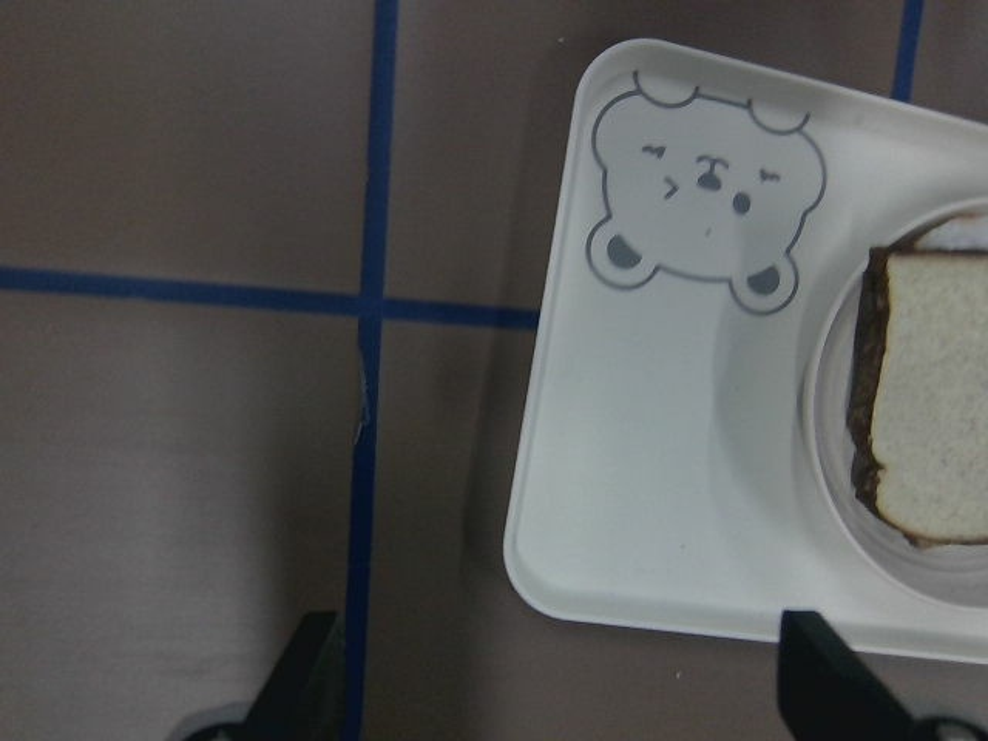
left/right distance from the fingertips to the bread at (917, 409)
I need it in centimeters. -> Best guess: 18.1 cm right.
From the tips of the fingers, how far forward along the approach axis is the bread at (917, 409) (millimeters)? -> 171 mm from the fingertips.
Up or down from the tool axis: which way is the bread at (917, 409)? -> The gripper should go up.
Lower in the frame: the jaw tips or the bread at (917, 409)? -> The jaw tips are lower in the frame.
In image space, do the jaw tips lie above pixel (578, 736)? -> Yes.
